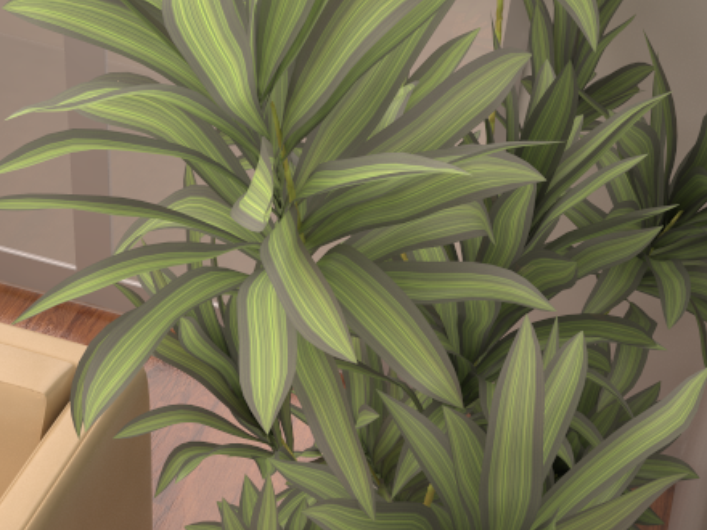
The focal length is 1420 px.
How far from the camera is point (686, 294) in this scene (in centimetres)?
227

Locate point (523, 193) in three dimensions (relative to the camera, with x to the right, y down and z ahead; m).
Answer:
(0.23, -0.09, 1.91)

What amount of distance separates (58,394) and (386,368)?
1.41m

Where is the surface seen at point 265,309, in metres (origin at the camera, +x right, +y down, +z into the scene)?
(-0.09, 0.05, 1.52)

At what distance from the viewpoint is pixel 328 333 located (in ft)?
4.46

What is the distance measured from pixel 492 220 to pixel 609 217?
13.1 inches

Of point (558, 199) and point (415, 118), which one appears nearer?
point (415, 118)

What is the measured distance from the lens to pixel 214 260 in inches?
76.0

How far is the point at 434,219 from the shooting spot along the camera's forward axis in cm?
174

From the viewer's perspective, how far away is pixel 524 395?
1435mm

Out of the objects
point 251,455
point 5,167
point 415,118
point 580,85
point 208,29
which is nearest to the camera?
point 208,29

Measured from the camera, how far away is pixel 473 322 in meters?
2.06

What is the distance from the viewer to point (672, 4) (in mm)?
2994

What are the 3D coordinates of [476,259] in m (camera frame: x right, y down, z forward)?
(0.18, -0.01, 2.07)

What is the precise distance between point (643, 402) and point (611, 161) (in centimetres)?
47

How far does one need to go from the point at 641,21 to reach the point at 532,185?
49.8 inches

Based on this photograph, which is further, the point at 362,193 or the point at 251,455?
the point at 251,455

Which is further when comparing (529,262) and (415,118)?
(529,262)

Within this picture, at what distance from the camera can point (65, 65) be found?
139 inches

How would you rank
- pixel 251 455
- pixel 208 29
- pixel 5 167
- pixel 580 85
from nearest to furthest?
1. pixel 208 29
2. pixel 5 167
3. pixel 251 455
4. pixel 580 85

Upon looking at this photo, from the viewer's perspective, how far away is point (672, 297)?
2.27m

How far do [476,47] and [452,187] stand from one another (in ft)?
5.37

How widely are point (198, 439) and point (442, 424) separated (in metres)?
1.62
